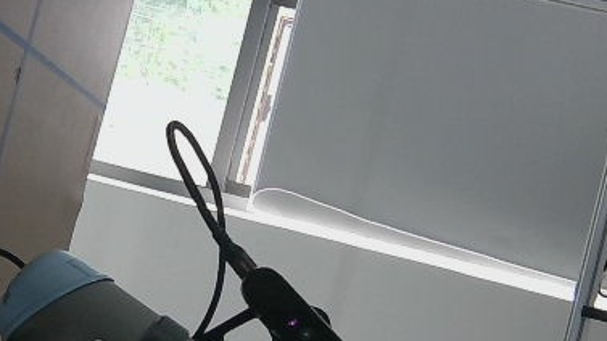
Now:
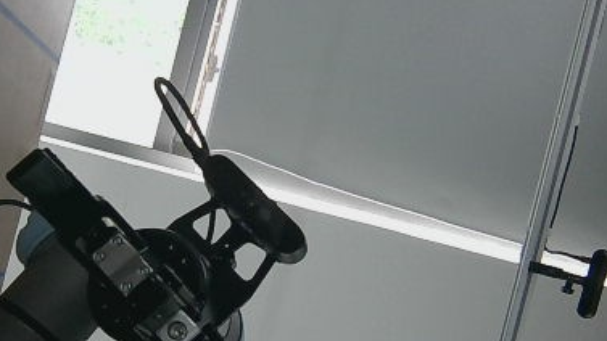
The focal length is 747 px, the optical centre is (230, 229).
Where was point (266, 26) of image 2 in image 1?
[317, 66]
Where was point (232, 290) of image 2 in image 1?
moved
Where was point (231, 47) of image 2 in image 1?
[282, 86]
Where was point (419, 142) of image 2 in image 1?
[474, 180]
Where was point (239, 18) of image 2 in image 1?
[290, 58]
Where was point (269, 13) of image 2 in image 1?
[320, 53]
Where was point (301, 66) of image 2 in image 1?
[353, 105]
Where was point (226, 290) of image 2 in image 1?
moved
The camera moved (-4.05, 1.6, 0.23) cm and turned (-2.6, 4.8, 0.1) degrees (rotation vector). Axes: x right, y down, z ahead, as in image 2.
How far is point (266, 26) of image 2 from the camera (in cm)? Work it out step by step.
In image 1: (317, 66)
Lens distortion: small
Corrected for the turn = (317, 66) rotated by (2.6, -4.8, -0.1) degrees = (254, 31)
Parallax in x = 254 - 266 = -12 px
Pixels from centre = 254 - 230 = 24 px
Depth = (focal length * move right - pixels from centre * move ahead) / parallax = (747 * (-4.05) - 24 * 0.23) / (-12) = (-3025.35 - 5.52) / (-12) = -3030.87 / (-12) = 252.6 cm
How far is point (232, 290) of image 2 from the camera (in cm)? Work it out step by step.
In image 1: it moved, so can't triangulate
Estimated depth: about 53.2 cm
